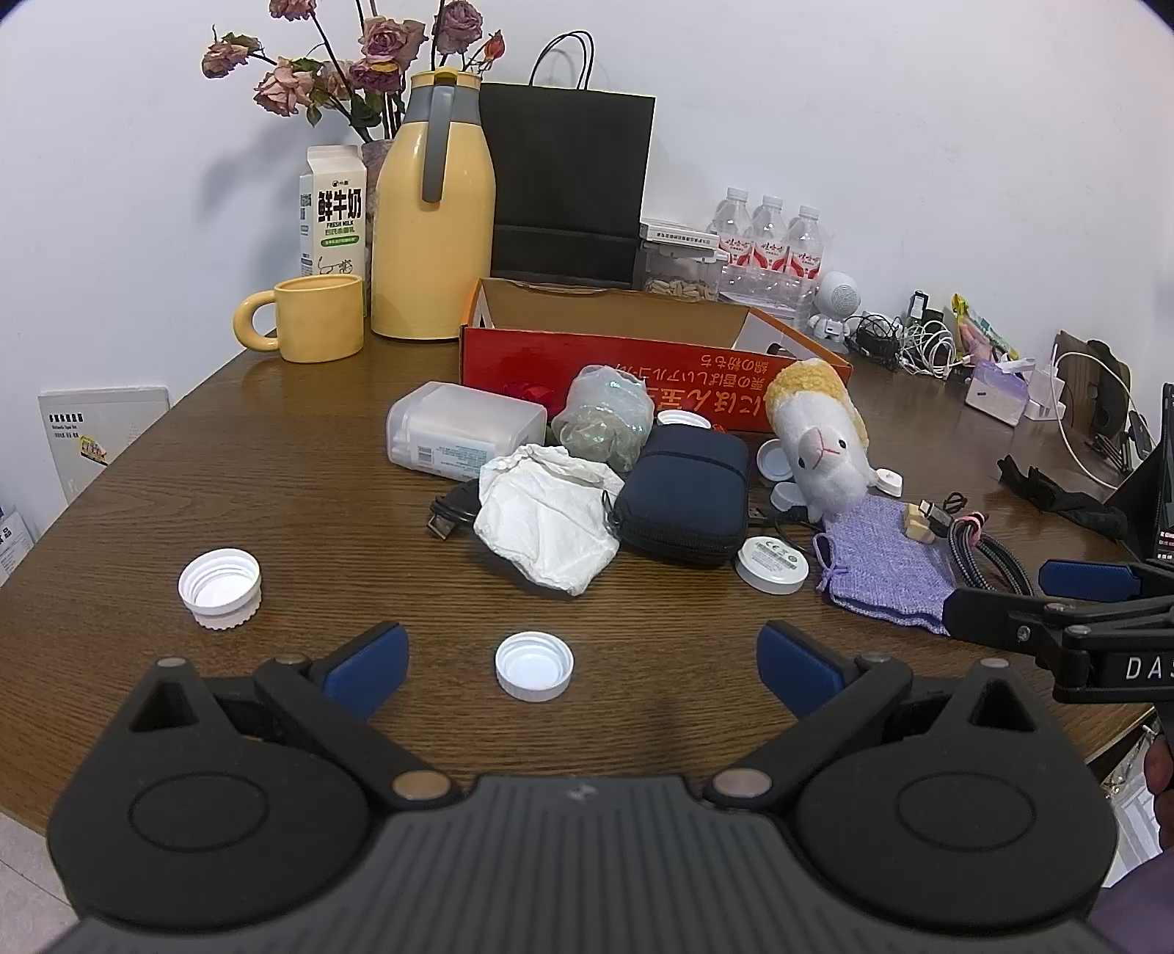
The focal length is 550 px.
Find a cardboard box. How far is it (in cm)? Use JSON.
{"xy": [698, 356], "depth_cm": 40.1}
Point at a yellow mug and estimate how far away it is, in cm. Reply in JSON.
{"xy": [320, 310], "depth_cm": 46.7}
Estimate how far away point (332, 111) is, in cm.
61.2
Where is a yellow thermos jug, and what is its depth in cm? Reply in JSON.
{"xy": [438, 190], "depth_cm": 47.5}
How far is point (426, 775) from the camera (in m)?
0.062
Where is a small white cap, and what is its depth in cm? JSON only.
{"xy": [536, 664], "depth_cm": 20.3}
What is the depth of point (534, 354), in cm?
38.5
